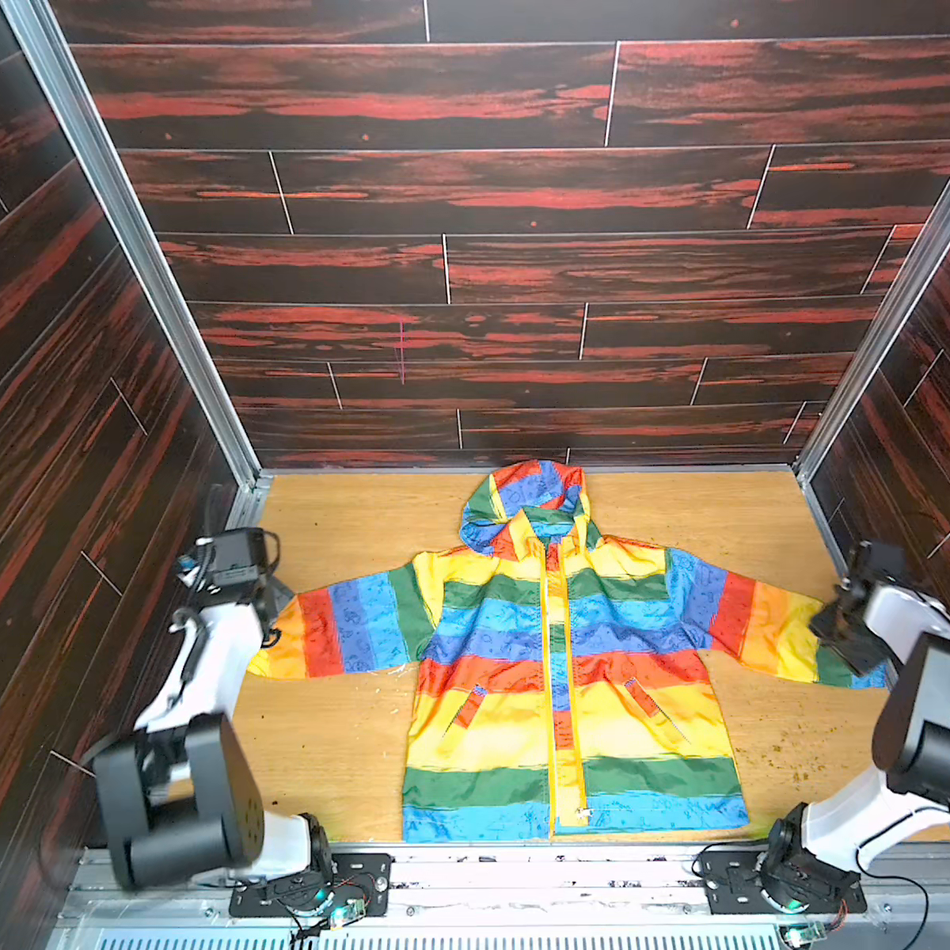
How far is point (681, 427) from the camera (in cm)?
117.8
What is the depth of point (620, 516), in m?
1.15
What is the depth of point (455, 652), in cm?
95.6
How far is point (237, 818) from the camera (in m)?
0.46
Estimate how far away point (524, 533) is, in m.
1.08
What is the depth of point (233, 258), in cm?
90.4
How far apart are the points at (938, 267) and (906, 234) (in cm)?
7.3
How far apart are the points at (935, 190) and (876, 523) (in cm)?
51.8
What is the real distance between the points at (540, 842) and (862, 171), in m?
1.03
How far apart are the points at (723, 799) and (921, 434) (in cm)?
64.4
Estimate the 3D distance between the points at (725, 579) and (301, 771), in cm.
77.4
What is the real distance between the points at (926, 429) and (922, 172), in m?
0.37
